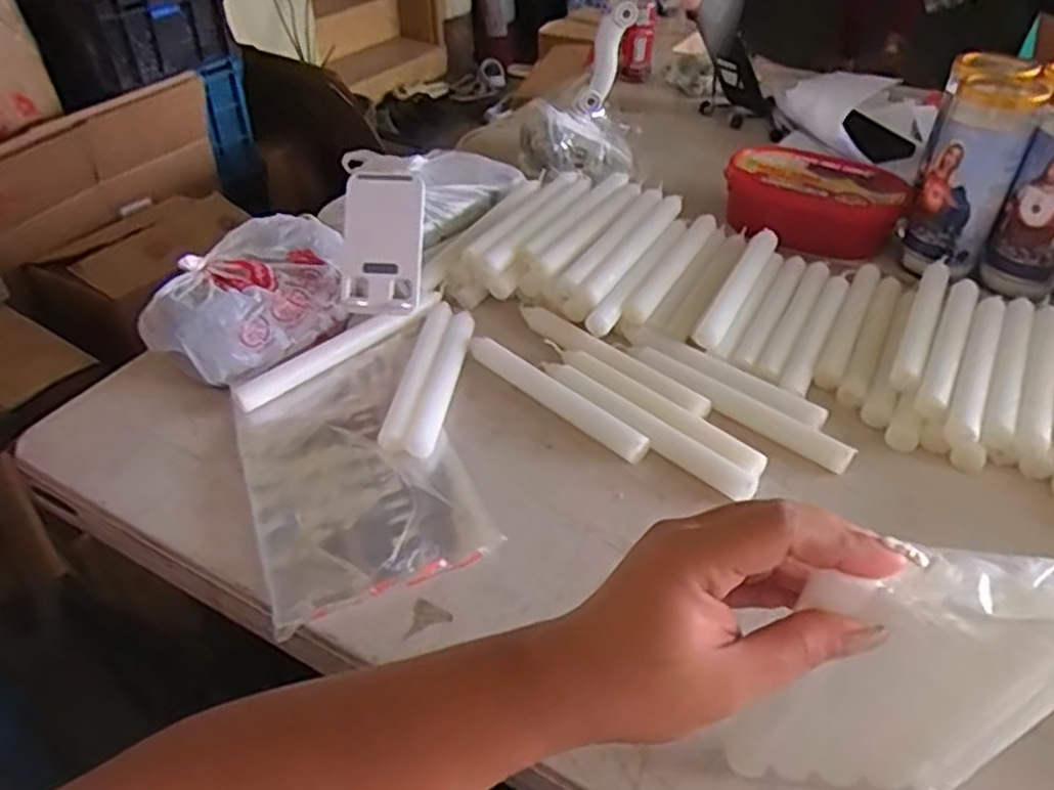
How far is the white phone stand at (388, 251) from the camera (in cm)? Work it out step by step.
Edge pixels: (385, 173), (378, 313)
Physical size ≈ 12.0 cm
Size in the image = √((385 − 378)² + (313 − 173)²) = 140 px
Focal length ≈ 760 px
Depth = focal length × physical size / size in the image = 760 × 12.0 / 140 = 65.1 cm
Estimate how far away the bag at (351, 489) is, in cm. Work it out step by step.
Edge pixels: (273, 629), (502, 533)
Physical size ≈ 18.8 cm
Size in the image = √((502 − 273)² + (629 − 533)²) = 248 px
Depth = focal length × physical size / size in the image = 760 × 18.8 / 248 = 57.6 cm
